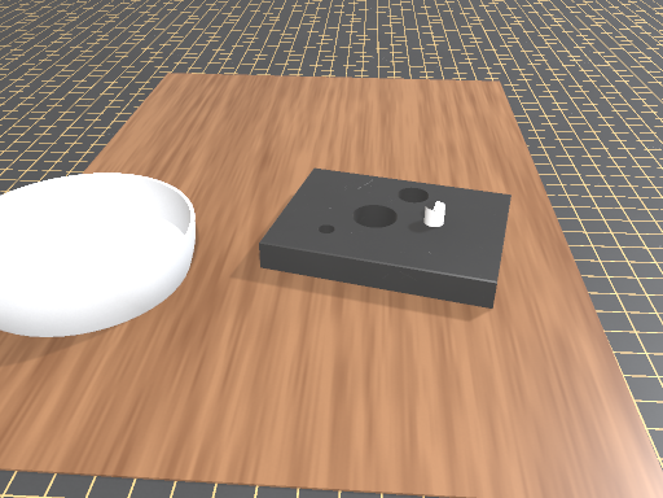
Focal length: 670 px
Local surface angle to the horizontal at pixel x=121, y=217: 0 deg
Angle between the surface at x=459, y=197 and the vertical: 90 deg
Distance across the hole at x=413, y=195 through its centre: 0.014 m
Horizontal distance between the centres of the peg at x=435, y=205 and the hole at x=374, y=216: 0.024 m
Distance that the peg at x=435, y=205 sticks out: 0.008 m
